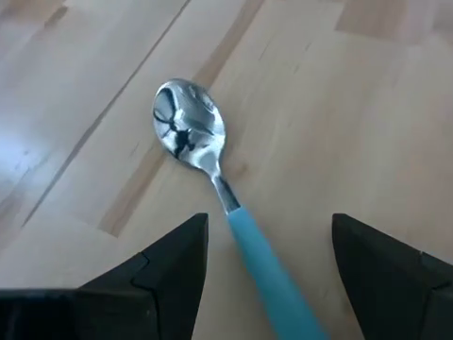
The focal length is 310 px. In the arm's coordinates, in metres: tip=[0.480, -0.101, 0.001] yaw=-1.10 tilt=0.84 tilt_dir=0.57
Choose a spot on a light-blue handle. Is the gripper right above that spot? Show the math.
Light-blue handle: at (268, 282)
Spot straight below the gripper: (272, 230)
Error right in the image ≈ -0.002 m
Error up in the image ≈ -0.019 m
Image right, in the arm's axes = (cos(yaw), sin(yaw)) = (cos(-1.10), sin(-1.10)) = (0.454, -0.891)
Image up, in the arm's axes = (-sin(yaw), cos(yaw)) = (0.891, 0.454)
Move = error right × image right + error up × image up = -0.002 × (0.454, -0.891) + (-0.019) × (0.891, 0.454) = (-0.018, -0.007) m
Goal = tip + move = (0.480, -0.101) + (-0.018, -0.007) = (0.462, -0.108) m
Distance to move = √((-0.018)² + (-0.007)²) = 0.019 m
Lined up (within 0.02 m)? 0.019 < 0.02, so yes
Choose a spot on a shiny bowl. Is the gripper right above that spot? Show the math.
Shiny bowl: at (186, 123)
Spot straight below the gripper: (272, 230)
Error right in the image ≈ -0.034 m
Error up in the image ≈ 0.044 m
Image right, in the arm's axes = (cos(yaw), sin(yaw)) = (cos(-1.10), sin(-1.10)) = (0.454, -0.891)
Image up, in the arm's axes = (-sin(yaw), cos(yaw)) = (0.891, 0.454)
Move = error right × image right + error up × image up = -0.034 × (0.454, -0.891) + 0.044 × (0.891, 0.454) = (0.024, 0.050) m
Goal = tip + move = (0.480, -0.101) + (0.024, 0.050) = (0.504, -0.051) m
Distance to move = √(0.024² + 0.050²) = 0.055 m
Lined up (within 0.02 m)? 0.055 ≥ 0.02, so no
